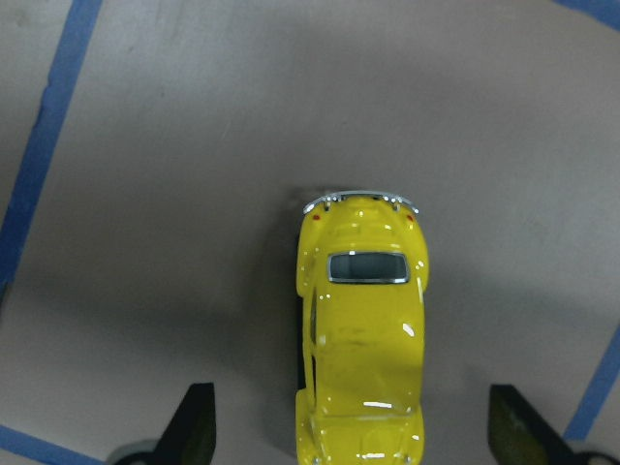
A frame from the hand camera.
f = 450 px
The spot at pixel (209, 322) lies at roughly 7.1 in from the camera.
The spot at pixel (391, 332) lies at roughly 5.7 in from the camera.
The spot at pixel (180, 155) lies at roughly 6.7 in from the camera.
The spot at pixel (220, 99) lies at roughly 6.6 in from the camera.
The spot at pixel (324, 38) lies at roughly 6.5 in from the camera.
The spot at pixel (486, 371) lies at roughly 7.3 in from the camera.
